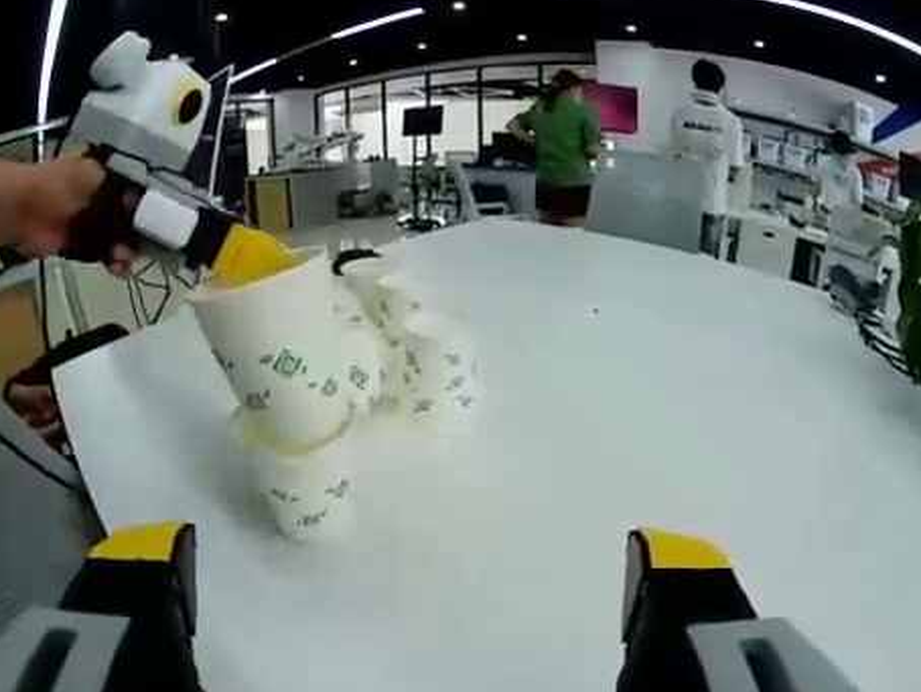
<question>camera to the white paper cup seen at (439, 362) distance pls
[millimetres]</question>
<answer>Depth: 322 mm.</answer>
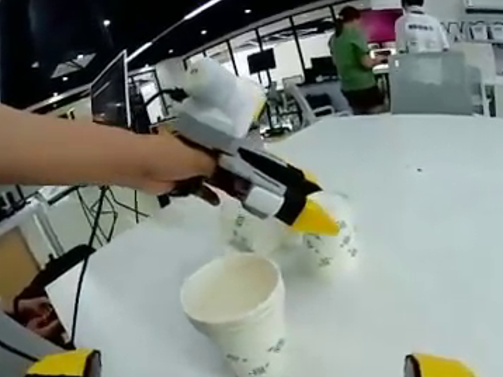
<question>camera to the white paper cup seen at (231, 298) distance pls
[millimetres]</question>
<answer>Depth: 216 mm.</answer>
